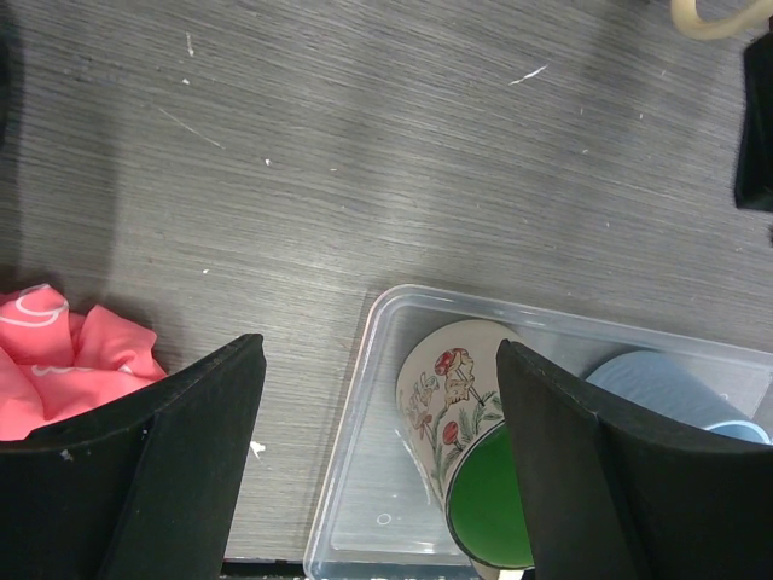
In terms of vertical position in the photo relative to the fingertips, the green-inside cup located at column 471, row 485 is further down.
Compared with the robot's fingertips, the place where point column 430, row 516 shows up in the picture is lower.
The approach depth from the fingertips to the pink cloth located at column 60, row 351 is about 2.0 inches.
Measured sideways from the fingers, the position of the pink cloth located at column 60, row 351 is 6.7 inches to the left.
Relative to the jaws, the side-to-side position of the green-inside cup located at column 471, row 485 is 1.7 inches to the right.
